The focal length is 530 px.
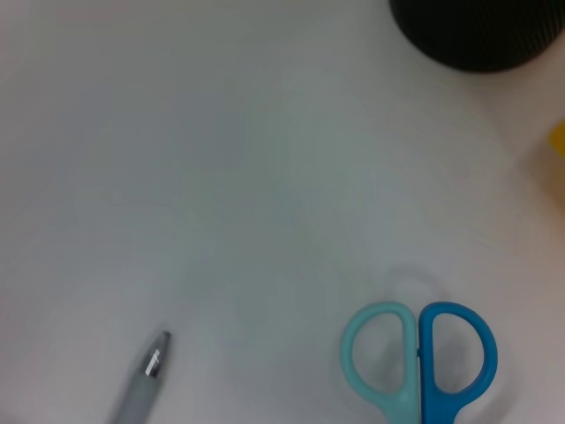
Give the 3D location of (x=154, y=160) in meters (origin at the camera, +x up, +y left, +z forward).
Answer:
(0.023, 0.058, 0.231)

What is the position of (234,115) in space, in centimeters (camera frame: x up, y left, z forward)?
(4.3, 2.4, 23.4)

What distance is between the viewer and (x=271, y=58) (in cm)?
23.9

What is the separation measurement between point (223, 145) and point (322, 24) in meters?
0.071

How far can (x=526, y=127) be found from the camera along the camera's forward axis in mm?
227

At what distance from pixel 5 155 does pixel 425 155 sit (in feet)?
0.594

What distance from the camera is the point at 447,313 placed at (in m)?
0.196

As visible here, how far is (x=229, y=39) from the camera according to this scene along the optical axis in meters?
0.242

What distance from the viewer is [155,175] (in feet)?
0.753

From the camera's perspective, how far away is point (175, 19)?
0.245m

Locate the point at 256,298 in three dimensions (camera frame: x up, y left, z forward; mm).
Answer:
(-34, 13, 216)

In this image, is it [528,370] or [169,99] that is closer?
[528,370]

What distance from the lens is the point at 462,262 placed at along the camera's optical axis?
0.709 feet

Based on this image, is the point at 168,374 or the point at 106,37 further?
the point at 106,37

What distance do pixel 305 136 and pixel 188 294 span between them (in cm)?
8.3

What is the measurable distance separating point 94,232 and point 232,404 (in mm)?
90

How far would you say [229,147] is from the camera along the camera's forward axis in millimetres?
231

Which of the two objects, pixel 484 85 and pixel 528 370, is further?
pixel 484 85

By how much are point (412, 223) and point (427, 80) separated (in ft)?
0.209

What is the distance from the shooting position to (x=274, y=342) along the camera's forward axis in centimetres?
21.2

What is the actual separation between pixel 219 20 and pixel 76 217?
0.108 metres
